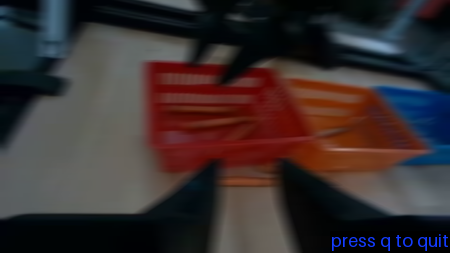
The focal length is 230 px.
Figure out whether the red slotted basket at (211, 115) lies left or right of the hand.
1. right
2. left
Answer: 2
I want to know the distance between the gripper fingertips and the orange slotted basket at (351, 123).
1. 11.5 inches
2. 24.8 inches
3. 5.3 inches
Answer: 1
